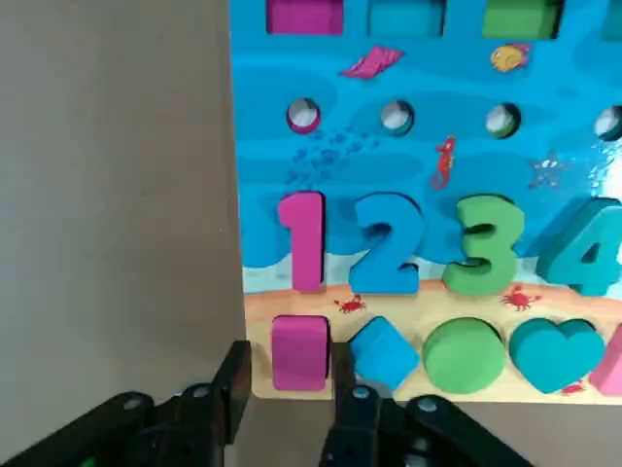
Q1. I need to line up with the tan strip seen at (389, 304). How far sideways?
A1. right by 39 millimeters

